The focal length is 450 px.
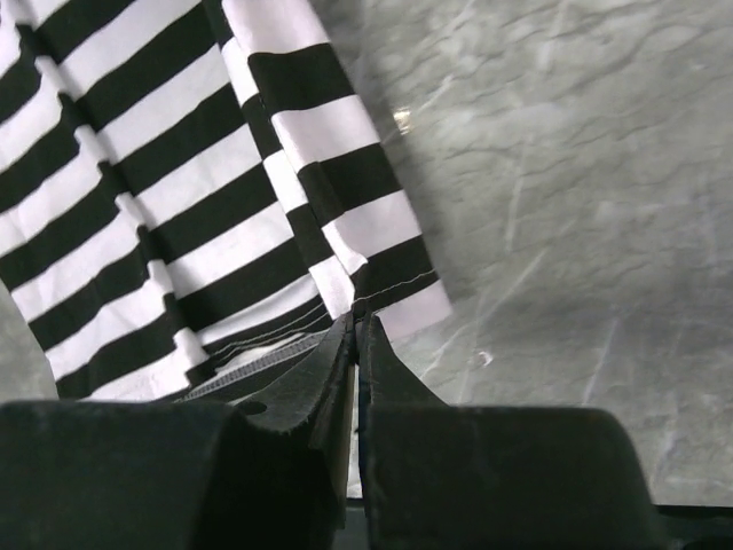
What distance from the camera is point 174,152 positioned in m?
0.22

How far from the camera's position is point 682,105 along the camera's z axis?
0.16 meters

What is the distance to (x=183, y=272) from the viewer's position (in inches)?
9.14

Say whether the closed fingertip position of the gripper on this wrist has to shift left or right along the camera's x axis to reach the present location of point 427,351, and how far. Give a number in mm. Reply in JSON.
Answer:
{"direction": "right", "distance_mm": 29}

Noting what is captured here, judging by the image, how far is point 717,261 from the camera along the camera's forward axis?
0.558 feet

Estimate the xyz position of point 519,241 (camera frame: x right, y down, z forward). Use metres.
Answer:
(0.060, -0.013, 0.188)

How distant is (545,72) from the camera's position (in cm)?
17.3

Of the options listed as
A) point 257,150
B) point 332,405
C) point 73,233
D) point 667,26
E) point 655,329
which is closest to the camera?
point 332,405

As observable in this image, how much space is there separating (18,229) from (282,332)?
0.17m

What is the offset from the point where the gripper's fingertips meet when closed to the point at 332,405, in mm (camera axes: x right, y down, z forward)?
(-3, 6, -67)

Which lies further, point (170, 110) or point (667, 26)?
point (170, 110)

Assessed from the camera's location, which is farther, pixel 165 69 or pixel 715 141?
pixel 165 69

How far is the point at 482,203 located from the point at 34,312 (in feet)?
0.88

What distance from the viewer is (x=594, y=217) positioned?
0.18m

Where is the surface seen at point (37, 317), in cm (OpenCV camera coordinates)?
(-20.5, 2.7, 26.9)

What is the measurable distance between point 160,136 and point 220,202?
0.04 metres

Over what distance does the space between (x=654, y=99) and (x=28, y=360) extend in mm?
363

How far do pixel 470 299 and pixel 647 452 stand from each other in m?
0.10

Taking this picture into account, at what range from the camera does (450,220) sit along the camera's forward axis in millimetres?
194

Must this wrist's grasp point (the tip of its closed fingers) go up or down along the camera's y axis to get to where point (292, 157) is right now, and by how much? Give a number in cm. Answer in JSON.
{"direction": "up", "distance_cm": 6.5}

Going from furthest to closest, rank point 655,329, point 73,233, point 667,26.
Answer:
point 73,233
point 655,329
point 667,26

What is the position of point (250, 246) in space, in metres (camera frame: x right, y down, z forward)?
(-0.061, -0.013, 0.219)

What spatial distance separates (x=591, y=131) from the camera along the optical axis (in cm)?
17.2

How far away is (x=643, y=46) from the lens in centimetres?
16.3

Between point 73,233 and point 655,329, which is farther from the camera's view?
point 73,233

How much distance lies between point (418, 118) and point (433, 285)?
0.07 meters

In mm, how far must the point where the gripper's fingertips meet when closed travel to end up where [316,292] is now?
69
